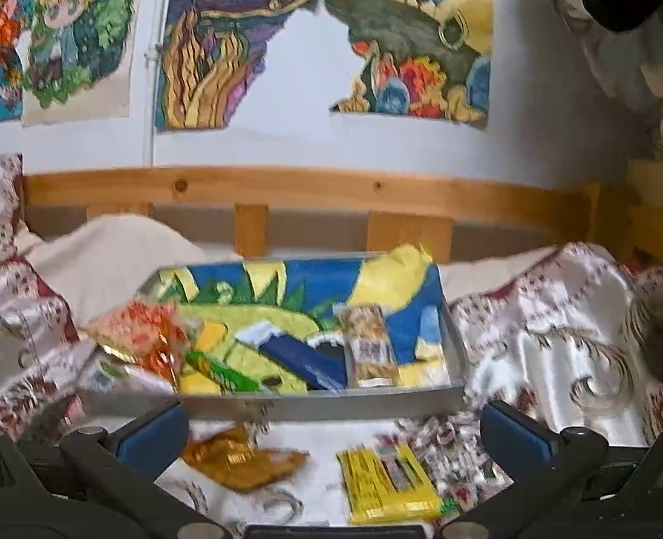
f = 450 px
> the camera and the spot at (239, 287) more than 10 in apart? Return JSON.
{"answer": true}
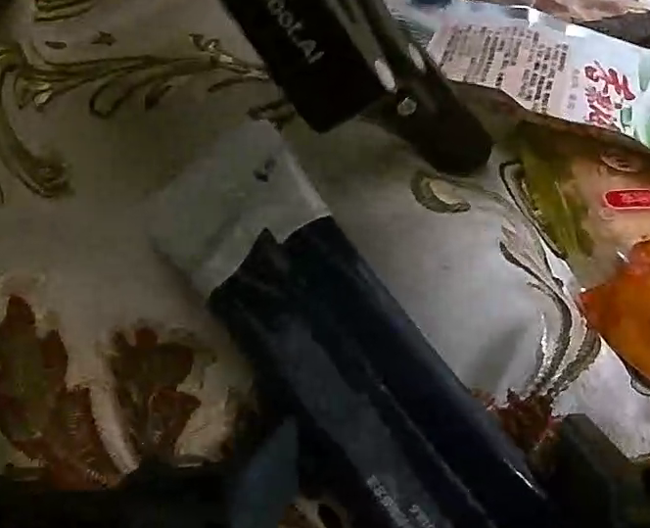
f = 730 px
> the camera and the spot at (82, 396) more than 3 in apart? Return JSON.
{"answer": true}
